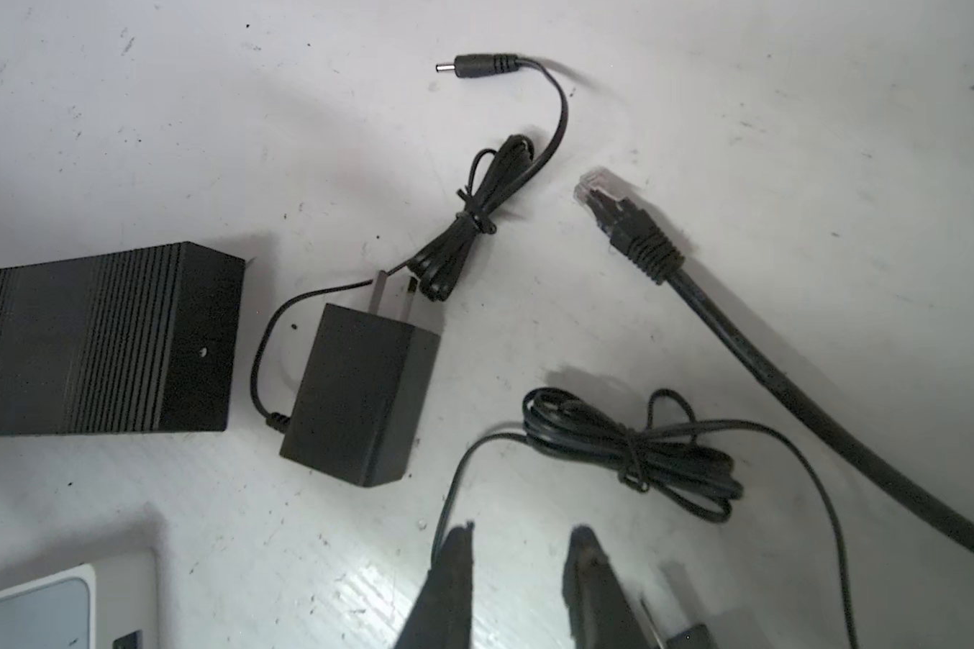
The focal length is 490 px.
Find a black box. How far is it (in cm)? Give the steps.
Position in the image: (97, 347)
Edges: (66, 260), (70, 432)
Span in the image = sqrt((70 - 66)^2 + (432 - 260)^2) = 172 px
Actual span ≈ 6.5 cm
Distance from the camera = focal length * actual span / span in the image = 490 * 6.5 / 172 = 18.5 cm
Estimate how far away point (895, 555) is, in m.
0.131
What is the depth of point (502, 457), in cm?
16.2
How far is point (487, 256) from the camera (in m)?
0.181
